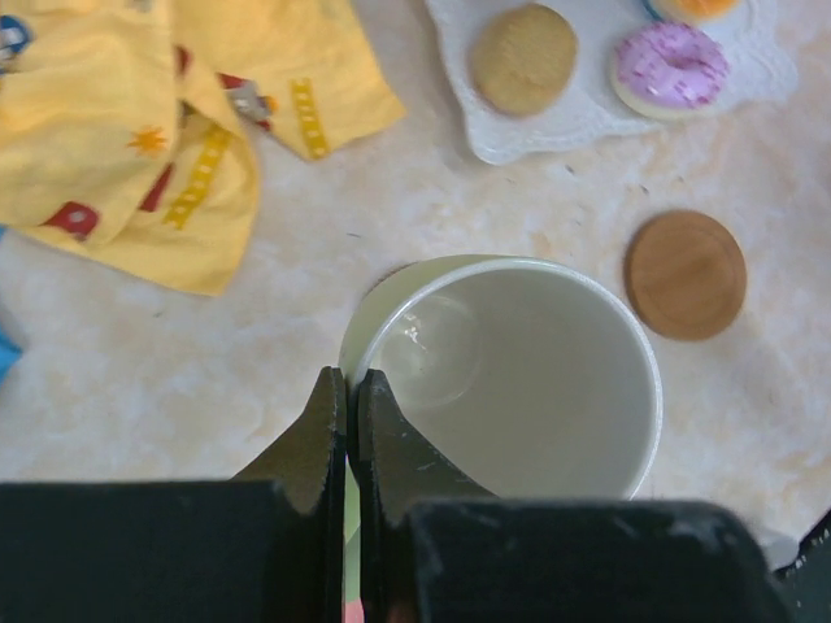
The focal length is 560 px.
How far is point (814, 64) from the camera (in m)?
0.41
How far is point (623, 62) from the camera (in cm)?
35.8
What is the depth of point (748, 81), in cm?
38.9
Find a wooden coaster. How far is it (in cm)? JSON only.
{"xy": [684, 260], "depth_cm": 38.2}
